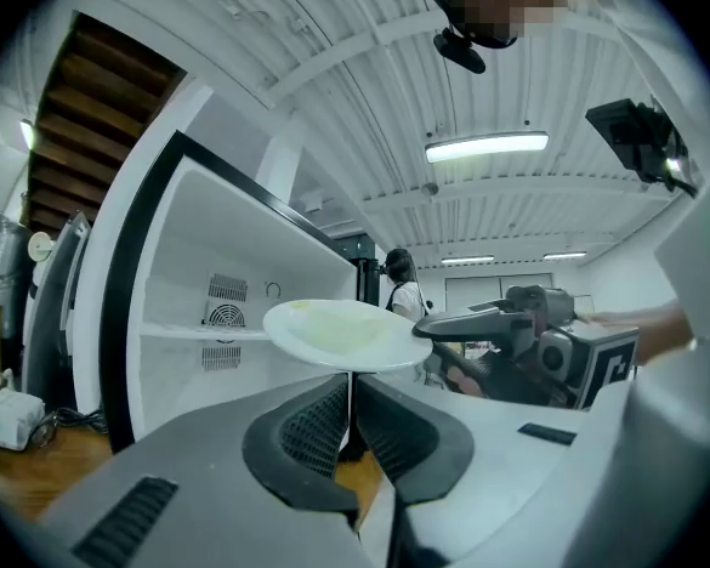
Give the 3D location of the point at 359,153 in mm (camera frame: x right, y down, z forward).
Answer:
(75, -1933, 2383)

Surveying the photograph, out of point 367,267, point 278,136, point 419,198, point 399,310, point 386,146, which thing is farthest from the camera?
point 419,198

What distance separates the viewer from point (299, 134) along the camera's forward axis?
1759 millimetres

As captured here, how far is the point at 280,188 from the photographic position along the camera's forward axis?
153.5 centimetres

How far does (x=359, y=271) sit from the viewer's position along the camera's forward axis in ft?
1.713

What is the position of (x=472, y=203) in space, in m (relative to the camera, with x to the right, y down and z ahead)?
(2.352, -1.623, 3.144)

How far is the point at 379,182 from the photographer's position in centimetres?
298.6

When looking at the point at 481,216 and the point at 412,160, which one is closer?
the point at 412,160

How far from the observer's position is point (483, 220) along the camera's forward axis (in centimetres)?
360.6

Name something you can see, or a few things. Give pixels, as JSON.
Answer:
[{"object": "person", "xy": [402, 287]}, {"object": "plate", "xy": [339, 331]}, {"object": "fridge shelf", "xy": [200, 331]}]

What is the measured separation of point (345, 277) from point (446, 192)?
324.6cm

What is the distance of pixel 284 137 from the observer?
1.572 meters

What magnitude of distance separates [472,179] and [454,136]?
976 mm

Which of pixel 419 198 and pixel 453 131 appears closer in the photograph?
pixel 453 131

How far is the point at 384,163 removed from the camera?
253.8cm

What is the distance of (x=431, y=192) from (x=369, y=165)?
105.2 centimetres

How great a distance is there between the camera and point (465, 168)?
2.373 metres

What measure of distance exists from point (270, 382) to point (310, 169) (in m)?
2.631
